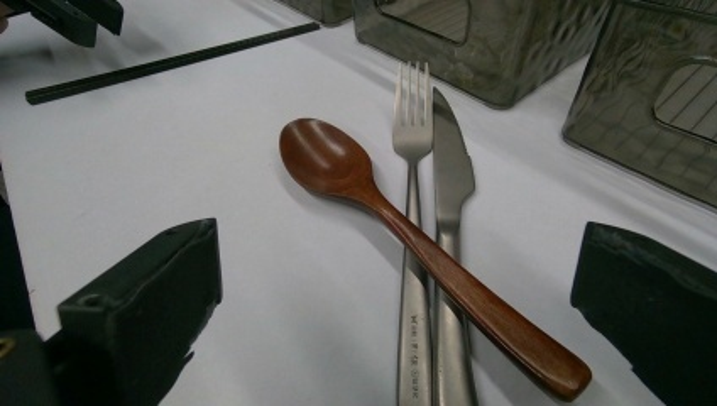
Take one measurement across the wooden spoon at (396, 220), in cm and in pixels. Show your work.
True span ≈ 17.4 cm
Opposite edges: (284, 127), (588, 380)
Apparent span = √((588 − 284)² + (380 − 127)²) = 396 px
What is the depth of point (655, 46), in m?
0.152
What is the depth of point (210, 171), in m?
0.219
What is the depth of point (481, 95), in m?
0.231
